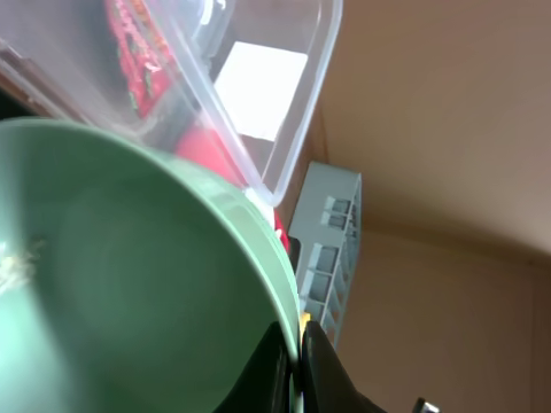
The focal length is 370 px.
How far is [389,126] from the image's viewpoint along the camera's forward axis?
691 millimetres

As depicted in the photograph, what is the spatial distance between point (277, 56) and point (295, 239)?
43.4 cm

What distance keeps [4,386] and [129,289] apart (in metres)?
0.05

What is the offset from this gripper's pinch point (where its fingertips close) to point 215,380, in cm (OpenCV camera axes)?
(-2.6, 2.8, 3.9)

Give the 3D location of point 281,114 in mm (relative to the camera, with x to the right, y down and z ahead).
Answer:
(5, -64, 258)

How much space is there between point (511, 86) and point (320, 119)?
32.5cm

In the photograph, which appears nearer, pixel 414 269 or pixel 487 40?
pixel 487 40

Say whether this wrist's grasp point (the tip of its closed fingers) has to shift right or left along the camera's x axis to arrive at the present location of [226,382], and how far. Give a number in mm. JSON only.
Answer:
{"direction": "left", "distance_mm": 22}

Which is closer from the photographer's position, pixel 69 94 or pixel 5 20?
pixel 5 20

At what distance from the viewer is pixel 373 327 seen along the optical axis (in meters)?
1.02

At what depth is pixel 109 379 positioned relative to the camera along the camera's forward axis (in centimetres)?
13.9

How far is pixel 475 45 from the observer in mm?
484

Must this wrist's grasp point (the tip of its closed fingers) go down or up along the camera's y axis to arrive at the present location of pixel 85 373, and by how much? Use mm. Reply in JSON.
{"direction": "down", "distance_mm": 26}

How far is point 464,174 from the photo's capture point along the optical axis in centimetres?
75.2

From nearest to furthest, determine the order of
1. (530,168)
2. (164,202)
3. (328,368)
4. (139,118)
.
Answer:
(328,368), (164,202), (139,118), (530,168)

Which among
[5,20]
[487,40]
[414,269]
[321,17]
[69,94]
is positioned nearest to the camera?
[5,20]

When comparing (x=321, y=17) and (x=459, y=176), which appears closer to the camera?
(x=321, y=17)

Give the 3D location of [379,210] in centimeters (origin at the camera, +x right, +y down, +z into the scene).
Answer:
(28.7, 1.1, 101.0)

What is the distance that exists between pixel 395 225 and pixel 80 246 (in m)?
1.02

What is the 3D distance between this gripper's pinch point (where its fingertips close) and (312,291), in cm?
56.5

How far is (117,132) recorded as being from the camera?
0.755ft

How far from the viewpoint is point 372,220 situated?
3.565ft

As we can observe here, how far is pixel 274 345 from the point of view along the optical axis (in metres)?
0.08

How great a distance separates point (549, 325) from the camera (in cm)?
90.5

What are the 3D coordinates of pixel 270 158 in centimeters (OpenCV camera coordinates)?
(-0.3, -3.1, 24.3)

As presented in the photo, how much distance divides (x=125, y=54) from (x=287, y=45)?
0.12 metres

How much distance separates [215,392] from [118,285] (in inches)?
2.05
